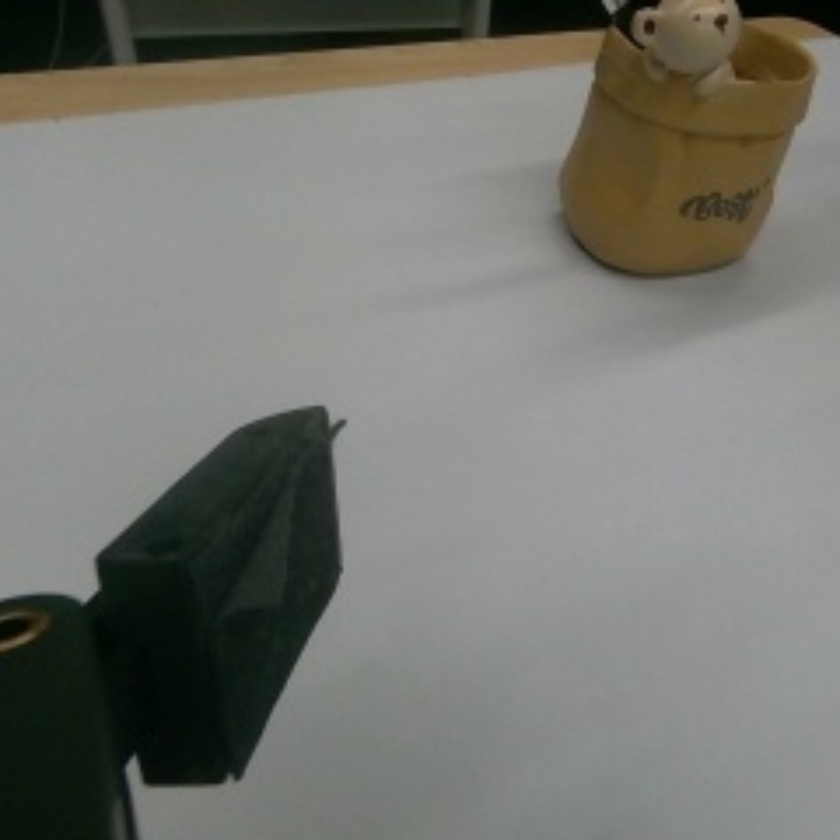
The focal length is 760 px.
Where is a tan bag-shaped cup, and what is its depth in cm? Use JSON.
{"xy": [673, 166], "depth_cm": 26.6}
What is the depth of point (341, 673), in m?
0.169
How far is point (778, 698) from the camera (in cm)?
18.0
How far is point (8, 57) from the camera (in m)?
1.524
